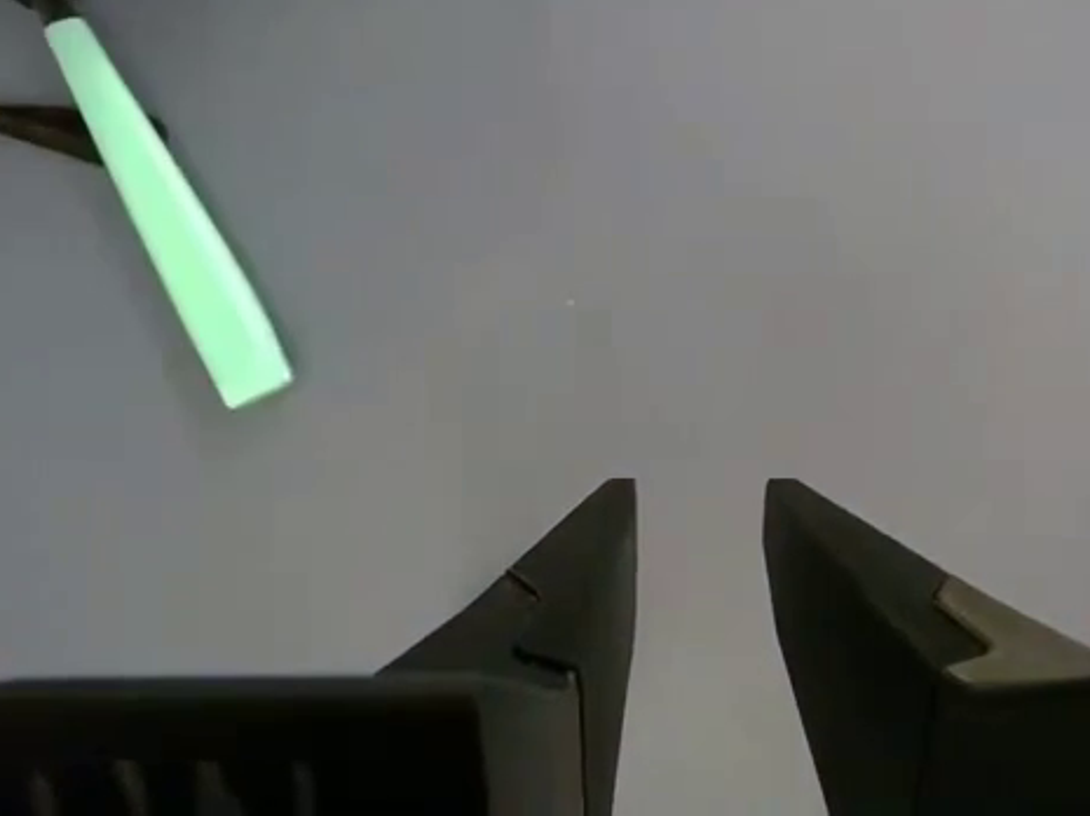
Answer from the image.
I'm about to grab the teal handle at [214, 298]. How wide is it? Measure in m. Around 0.017 m.
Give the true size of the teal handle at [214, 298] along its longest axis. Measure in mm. Around 114 mm.
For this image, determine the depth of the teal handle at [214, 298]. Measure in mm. Around 202 mm.
